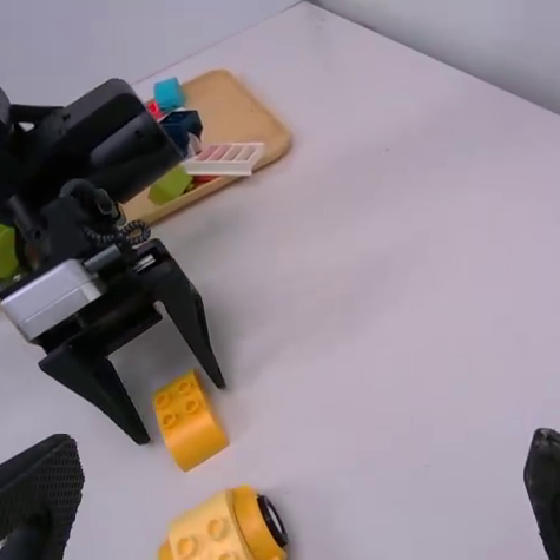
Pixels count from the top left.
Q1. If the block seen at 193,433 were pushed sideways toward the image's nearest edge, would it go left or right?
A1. left

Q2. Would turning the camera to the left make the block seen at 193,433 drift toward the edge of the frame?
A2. no

